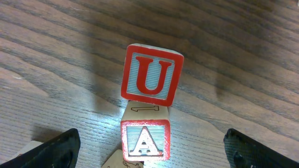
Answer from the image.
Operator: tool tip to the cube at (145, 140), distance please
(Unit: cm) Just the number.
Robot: 0.4
